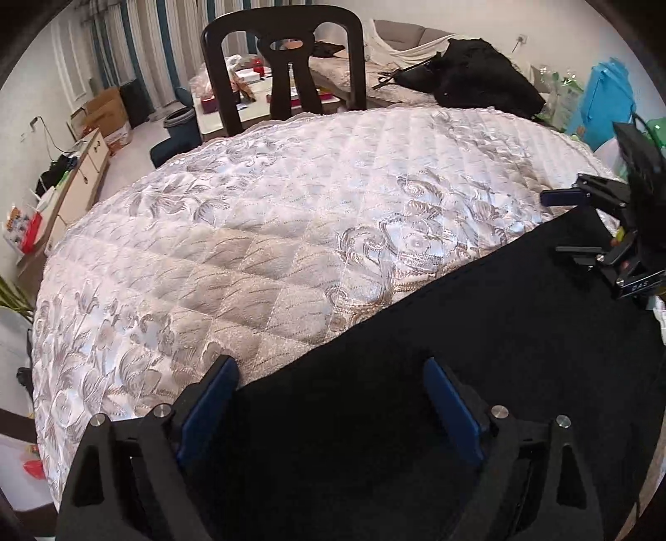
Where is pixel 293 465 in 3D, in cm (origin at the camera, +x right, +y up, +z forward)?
(-1.5, -7.6, 9.0)

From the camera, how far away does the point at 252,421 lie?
9.9cm

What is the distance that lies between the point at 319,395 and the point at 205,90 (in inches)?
53.60

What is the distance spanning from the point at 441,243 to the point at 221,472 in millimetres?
177

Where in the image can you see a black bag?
(479, 75)

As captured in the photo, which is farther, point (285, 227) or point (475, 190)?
point (475, 190)

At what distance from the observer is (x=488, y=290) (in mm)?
130

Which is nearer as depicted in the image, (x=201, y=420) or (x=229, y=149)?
(x=201, y=420)

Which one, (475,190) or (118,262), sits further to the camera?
(475,190)

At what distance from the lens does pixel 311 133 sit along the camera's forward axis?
0.218 m

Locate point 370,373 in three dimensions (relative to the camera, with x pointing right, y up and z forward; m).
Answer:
(0.018, -0.038, 0.109)

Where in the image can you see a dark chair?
(283,66)

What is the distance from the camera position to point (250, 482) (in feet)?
0.279

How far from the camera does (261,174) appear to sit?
183 mm

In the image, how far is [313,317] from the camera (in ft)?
0.418

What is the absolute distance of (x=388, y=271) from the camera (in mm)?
142

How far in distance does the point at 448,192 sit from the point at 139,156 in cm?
238.9

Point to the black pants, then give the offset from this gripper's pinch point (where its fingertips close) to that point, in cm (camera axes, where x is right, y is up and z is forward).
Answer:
(479, 333), offset (7.9, 1.1, -1.3)

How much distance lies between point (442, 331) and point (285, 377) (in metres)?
0.078

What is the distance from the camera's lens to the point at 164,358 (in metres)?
0.113
